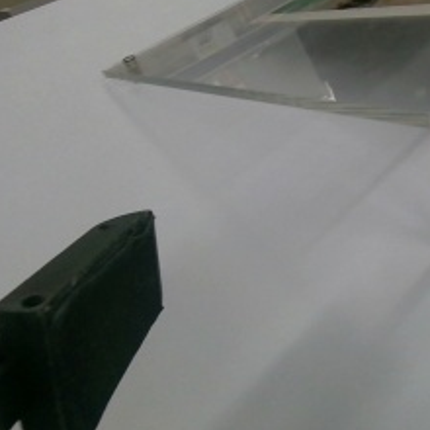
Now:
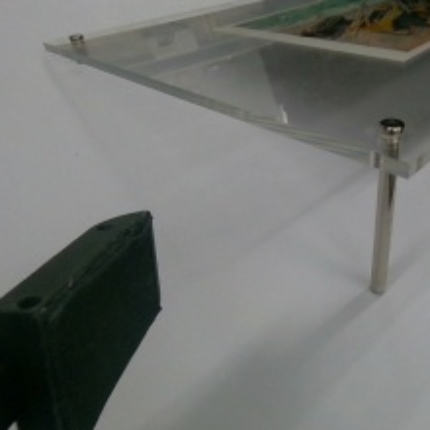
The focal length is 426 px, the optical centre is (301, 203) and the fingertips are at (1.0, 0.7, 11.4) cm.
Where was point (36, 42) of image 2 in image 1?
[96, 71]
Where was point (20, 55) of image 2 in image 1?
[85, 87]
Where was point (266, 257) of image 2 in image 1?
[342, 232]
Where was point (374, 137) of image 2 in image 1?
out of view
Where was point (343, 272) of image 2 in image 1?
[419, 236]
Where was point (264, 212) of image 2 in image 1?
[333, 190]
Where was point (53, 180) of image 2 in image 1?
[134, 195]
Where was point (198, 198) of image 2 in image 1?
[265, 188]
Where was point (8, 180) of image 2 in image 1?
[97, 202]
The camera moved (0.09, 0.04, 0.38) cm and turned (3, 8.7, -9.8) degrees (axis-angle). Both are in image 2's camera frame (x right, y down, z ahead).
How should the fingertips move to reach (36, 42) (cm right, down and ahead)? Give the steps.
In image 1: (96, 71)
Lens distortion: small
Corrected for the turn = (96, 71) rotated by (-3, -8.7, 9.8) degrees = (41, 44)
Parallax in x = 41 - 36 = 5 px, too small to triangulate
Depth by eye ≈ 27.0 cm
Right of the camera ≈ -17.0 cm
Down from the camera ≈ -10.4 cm
Offset = (right, down, depth) - fingertips = (-17.0, -10.4, 27.0) - (1.0, 0.7, 11.4) = (-18.0, -11.1, 15.6) cm
Between the fingers? no
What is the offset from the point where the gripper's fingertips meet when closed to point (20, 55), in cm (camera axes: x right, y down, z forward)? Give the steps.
In image 1: (85, 87)
Lens distortion: small
Corrected for the turn = (85, 87) rotated by (-3, -8.7, 9.8) degrees = (25, 58)
Parallax in x = 25 - 20 = 5 px, too small to triangulate
Depth by eye ≈ 25.6 cm
Right of the camera ≈ -17.1 cm
Down from the camera ≈ -9.0 cm
Offset = (right, down, depth) - fingertips = (-17.1, -9.0, 25.6) - (1.0, 0.7, 11.4) = (-18.1, -9.7, 14.2) cm
Between the fingers? no
